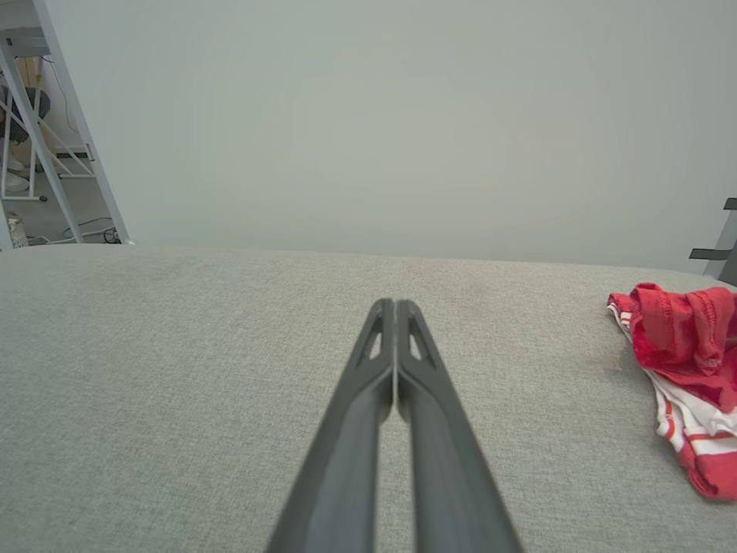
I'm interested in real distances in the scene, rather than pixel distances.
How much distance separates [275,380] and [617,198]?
621mm

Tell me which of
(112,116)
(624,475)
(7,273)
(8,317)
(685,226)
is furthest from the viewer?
(112,116)

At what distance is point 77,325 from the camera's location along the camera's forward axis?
14.28 inches

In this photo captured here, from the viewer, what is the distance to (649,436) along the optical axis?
23.4 centimetres

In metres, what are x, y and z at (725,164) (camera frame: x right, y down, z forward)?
(0.558, -0.175, 0.552)

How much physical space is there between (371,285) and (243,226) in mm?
471

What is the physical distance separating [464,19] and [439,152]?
7.53 inches

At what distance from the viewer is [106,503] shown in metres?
0.22

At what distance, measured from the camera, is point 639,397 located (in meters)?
0.26

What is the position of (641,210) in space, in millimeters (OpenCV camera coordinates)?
(460, -112, 612)

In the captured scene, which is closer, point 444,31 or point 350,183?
point 444,31

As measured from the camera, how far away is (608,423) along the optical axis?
244mm

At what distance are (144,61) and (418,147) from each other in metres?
0.50

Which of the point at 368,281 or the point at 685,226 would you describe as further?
the point at 685,226

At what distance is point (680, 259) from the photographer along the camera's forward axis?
0.64 metres

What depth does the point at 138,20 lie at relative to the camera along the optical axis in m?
0.62

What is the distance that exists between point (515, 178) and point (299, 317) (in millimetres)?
462

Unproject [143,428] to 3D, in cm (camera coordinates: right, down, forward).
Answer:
(-15.3, 10.3, 25.8)

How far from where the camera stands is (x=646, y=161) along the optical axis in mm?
574

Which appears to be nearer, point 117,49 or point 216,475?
point 216,475

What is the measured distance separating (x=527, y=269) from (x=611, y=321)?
0.12 metres

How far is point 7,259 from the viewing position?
536mm

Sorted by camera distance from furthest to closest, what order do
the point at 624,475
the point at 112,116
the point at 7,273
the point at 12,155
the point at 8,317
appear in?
the point at 12,155
the point at 112,116
the point at 7,273
the point at 8,317
the point at 624,475
